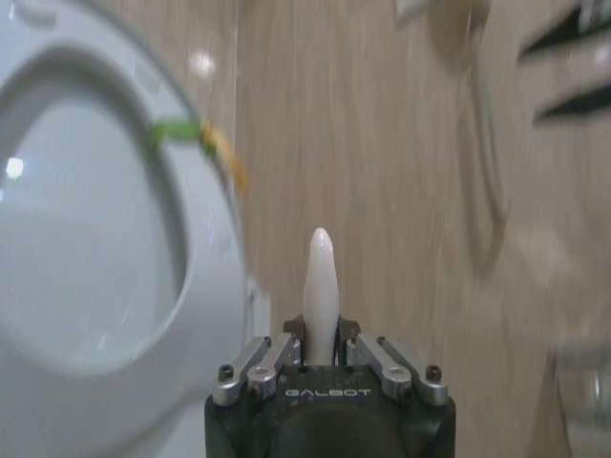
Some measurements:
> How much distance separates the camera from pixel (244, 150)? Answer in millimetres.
962 mm
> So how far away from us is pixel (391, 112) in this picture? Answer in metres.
0.681 m
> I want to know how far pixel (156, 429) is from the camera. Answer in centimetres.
34.8 cm
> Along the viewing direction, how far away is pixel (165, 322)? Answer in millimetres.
359 mm
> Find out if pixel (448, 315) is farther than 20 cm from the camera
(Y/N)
Y
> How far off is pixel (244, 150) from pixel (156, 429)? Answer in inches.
28.0 in
